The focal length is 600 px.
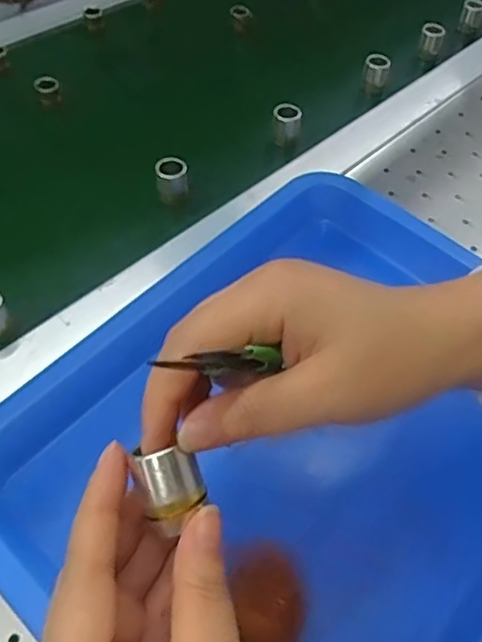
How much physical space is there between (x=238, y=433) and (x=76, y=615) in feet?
0.234

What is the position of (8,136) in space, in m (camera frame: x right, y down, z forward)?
(-0.195, -0.156, 0.509)

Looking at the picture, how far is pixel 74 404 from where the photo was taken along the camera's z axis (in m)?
0.340

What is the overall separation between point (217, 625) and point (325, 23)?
65.1cm

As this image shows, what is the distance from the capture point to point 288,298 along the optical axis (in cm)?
20.8

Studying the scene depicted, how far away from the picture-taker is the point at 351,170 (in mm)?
487

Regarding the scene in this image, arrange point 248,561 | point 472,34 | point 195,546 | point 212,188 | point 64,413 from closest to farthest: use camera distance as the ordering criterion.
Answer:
1. point 195,546
2. point 248,561
3. point 64,413
4. point 212,188
5. point 472,34

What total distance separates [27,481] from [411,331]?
214 millimetres

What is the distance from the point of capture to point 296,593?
0.302 m

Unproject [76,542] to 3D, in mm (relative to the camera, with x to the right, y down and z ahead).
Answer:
(-52, 70, 203)

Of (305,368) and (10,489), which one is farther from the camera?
(10,489)

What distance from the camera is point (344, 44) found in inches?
25.76

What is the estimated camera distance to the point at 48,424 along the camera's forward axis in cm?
33.1

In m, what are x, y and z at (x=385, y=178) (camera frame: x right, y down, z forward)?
(0.119, -0.117, 0.481)

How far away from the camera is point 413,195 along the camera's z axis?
472 millimetres

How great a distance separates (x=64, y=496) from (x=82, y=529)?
0.134 meters

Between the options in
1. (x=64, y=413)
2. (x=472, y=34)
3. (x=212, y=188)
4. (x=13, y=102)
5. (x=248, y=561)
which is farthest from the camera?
(x=472, y=34)

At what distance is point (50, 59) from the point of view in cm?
56.7

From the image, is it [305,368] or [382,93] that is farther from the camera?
[382,93]

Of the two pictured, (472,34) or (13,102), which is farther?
(472,34)

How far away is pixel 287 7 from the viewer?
67.0cm

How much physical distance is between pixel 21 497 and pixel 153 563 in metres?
0.115

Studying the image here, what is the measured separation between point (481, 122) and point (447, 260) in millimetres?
206
